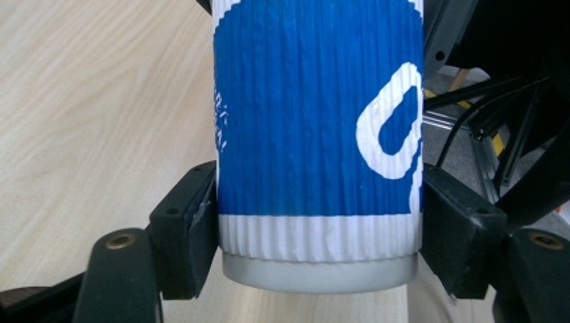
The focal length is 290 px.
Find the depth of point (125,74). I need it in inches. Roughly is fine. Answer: Point (125,74) sits about 10 in away.
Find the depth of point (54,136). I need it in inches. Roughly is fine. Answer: Point (54,136) sits about 8 in away.
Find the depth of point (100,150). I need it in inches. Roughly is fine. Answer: Point (100,150) sits about 8 in away.
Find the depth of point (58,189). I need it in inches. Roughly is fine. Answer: Point (58,189) sits about 7 in away.
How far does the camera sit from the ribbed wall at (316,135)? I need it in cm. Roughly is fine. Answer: 6 cm or so.
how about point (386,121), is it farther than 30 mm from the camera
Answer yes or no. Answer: yes
